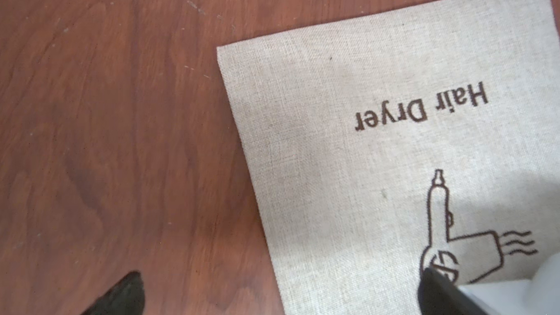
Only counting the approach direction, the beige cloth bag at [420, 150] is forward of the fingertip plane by 7.7 centimeters.
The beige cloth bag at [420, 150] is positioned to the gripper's right.
